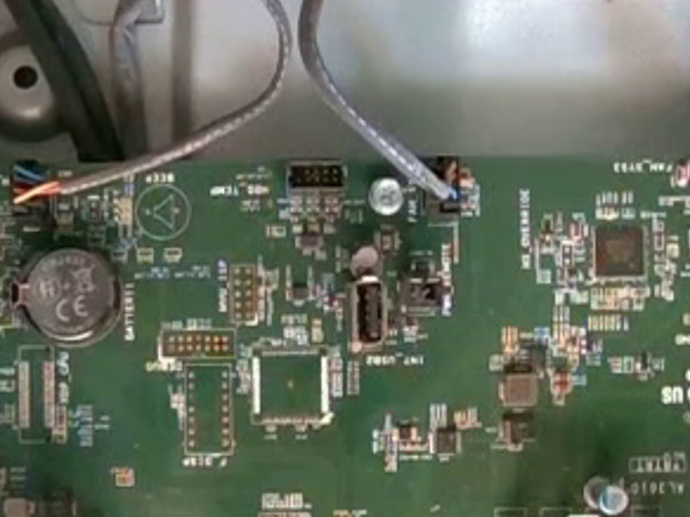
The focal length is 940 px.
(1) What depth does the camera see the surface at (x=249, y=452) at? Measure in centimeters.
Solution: approximately 20.4 cm
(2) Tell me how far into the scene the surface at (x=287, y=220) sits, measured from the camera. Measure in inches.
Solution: approximately 8.4 in
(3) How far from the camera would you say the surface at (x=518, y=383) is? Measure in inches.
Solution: approximately 8.3 in
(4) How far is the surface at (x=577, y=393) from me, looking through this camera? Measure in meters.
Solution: approximately 0.212 m
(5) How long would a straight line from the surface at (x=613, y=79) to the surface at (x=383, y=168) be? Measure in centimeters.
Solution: approximately 6.4 cm
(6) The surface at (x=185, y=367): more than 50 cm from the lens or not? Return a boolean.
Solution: false
